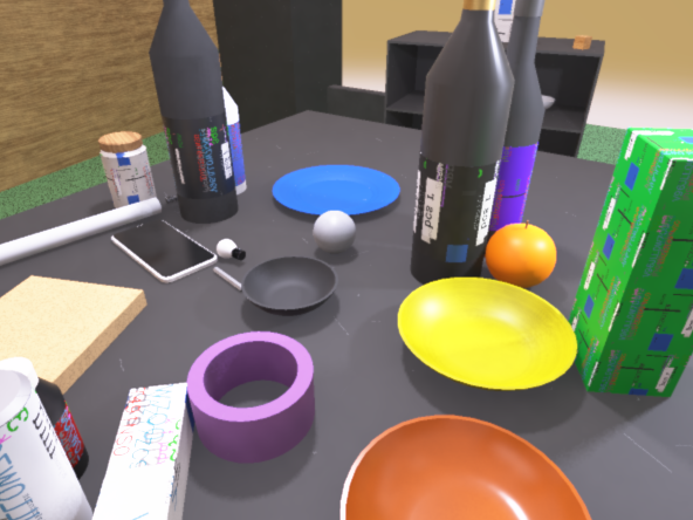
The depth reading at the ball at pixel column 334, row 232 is 24.1 inches.
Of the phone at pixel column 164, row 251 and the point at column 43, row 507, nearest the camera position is the point at column 43, row 507.
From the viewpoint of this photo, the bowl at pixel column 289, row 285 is 22.8 inches away.
